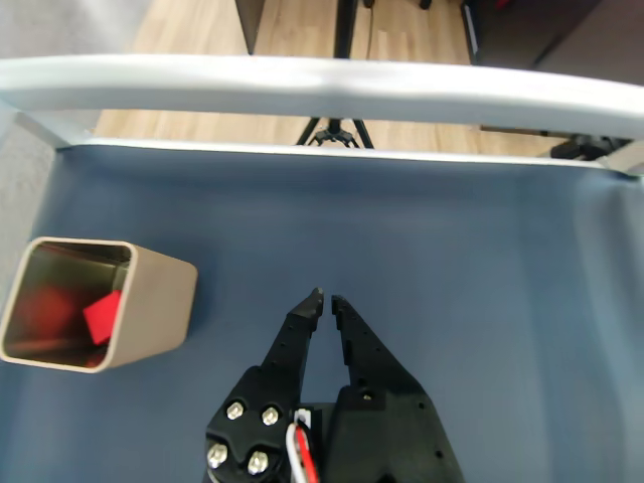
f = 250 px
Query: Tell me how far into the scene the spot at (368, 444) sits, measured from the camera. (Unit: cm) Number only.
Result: 6.6
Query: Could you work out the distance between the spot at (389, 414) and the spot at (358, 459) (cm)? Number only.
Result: 1.6
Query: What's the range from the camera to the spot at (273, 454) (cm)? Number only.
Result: 6.8
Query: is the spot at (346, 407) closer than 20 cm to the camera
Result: Yes
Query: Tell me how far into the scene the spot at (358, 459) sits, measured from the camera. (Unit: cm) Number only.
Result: 6.3
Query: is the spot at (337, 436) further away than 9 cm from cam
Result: No
